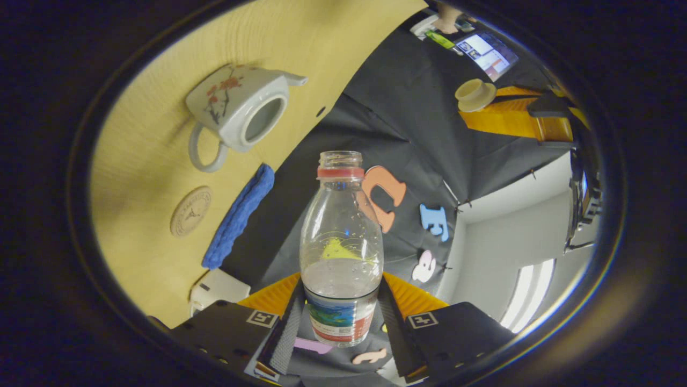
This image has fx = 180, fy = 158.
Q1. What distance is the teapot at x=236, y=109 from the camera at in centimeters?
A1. 7.5 centimeters

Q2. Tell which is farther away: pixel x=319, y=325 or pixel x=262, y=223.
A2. Pixel x=262, y=223

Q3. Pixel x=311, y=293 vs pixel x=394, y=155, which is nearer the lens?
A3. Pixel x=311, y=293

